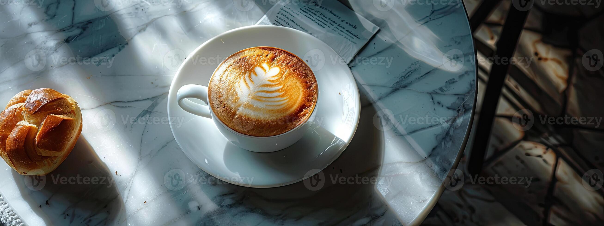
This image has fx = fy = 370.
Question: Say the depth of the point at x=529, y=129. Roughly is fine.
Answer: Roughly 18 inches

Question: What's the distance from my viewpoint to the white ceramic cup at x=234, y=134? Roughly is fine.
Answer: Roughly 11 inches

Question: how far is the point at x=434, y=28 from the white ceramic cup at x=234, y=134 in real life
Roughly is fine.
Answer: Roughly 9 inches

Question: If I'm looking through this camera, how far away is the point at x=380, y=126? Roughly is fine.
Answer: Roughly 13 inches

